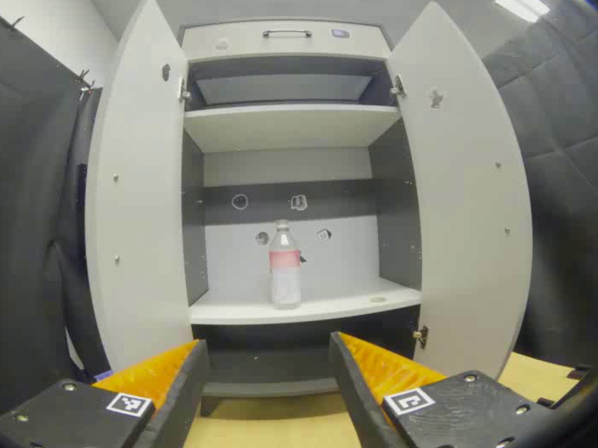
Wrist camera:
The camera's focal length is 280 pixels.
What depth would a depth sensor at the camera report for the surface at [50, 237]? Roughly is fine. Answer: 771 mm
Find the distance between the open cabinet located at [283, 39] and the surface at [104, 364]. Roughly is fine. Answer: 1539 mm
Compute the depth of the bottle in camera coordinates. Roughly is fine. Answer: 545 mm
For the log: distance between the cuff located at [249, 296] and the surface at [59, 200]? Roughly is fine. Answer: I don't see any cuff in this image.
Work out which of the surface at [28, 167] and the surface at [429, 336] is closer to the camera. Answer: the surface at [429, 336]
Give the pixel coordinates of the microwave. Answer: The camera can't see the microwave from here.
